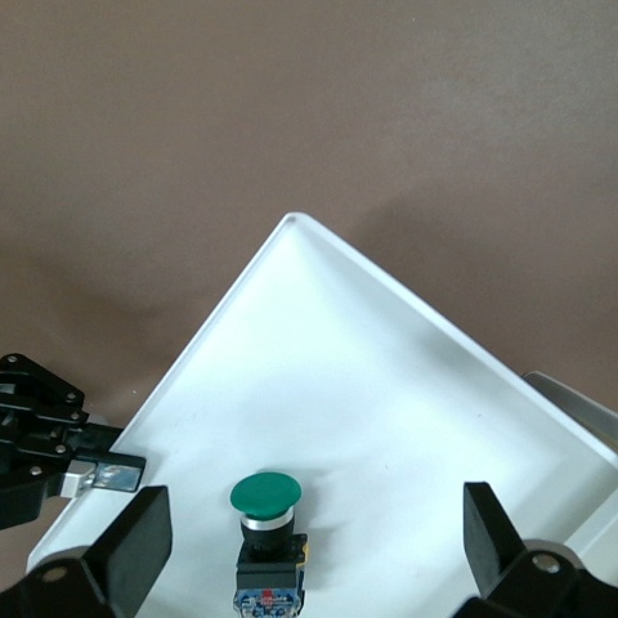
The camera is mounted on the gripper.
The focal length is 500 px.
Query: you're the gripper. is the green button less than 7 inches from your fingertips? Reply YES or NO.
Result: YES.
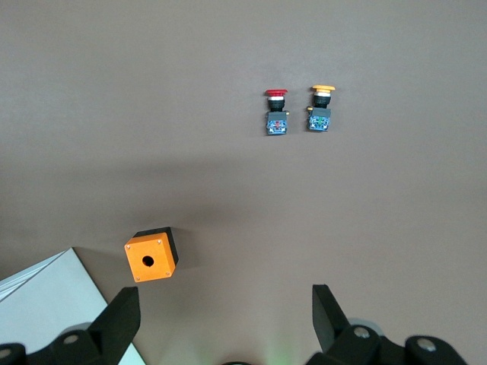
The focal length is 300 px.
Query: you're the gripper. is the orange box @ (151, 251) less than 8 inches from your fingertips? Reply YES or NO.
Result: NO.
